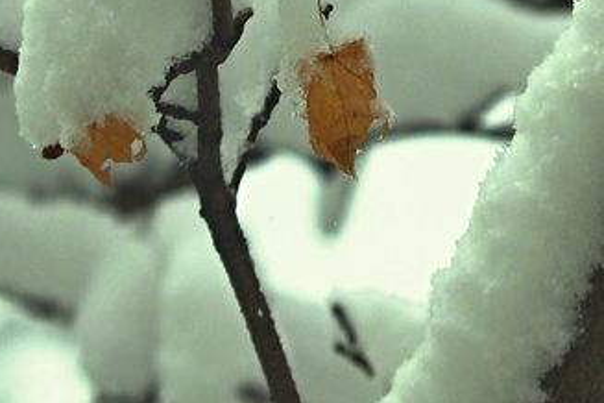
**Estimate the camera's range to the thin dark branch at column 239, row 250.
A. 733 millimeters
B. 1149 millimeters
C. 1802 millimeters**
A

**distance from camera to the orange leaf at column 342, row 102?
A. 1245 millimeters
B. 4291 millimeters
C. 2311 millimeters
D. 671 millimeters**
D

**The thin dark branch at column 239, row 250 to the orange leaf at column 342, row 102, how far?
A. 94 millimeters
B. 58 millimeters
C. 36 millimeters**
A

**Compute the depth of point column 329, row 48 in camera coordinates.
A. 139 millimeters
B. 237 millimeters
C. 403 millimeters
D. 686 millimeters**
D

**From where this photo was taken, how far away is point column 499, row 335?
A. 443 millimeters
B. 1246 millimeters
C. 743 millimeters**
C

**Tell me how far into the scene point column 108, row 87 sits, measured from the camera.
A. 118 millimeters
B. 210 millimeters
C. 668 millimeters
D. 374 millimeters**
C

